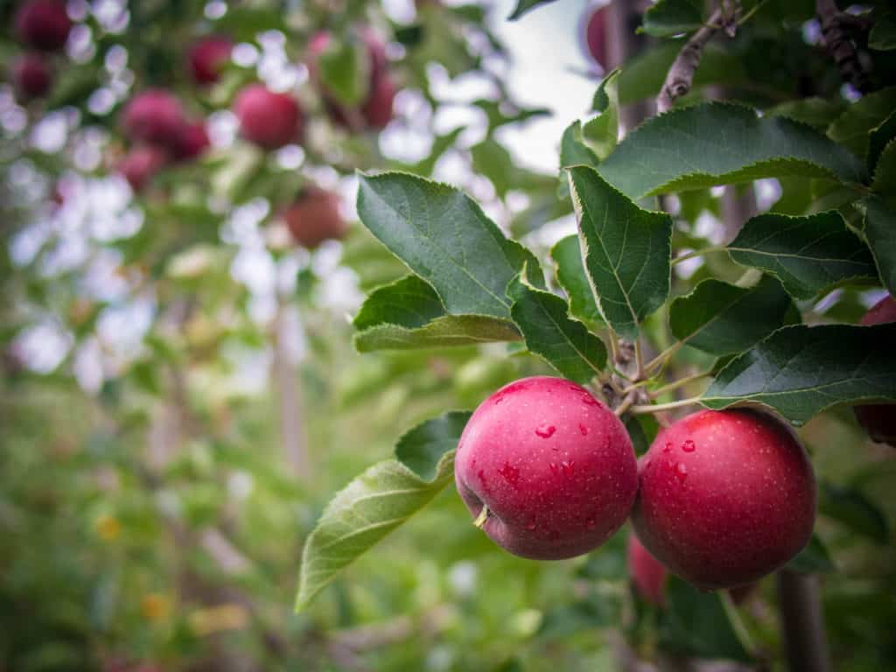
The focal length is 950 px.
the apple with water droplets at <724, 498>, width
(in cm) A rough figure will do. 7
Where along the depth axis is the apple at <546, 470>, counting from the camera? (in cm) A rough figure will do. 35
I need the width of the apple at <546, 470>. (in cm) A rough figure will do. 7
The thin stem at <662, 406> length? (in cm) A rough figure will do. 3
